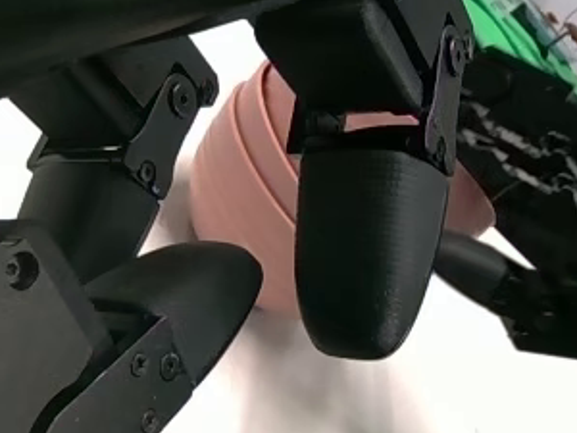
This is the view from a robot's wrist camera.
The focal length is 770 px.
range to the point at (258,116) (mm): 297
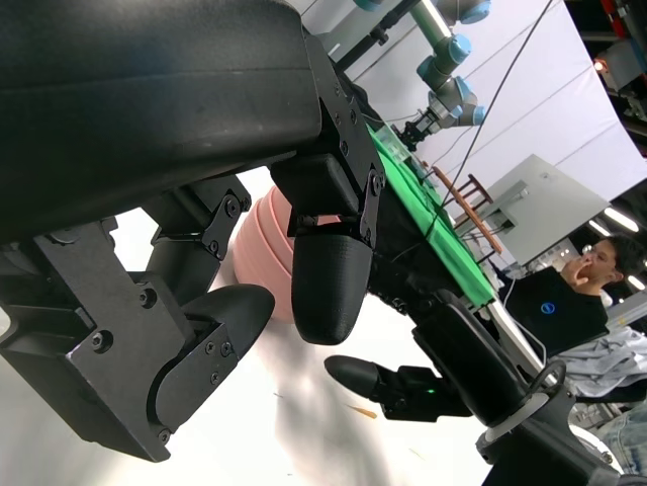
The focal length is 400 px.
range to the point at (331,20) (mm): 1857
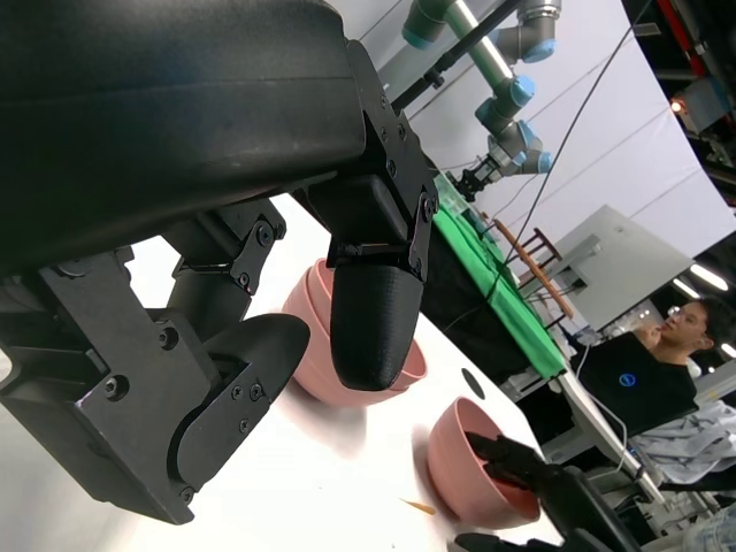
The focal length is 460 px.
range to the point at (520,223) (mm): 2064
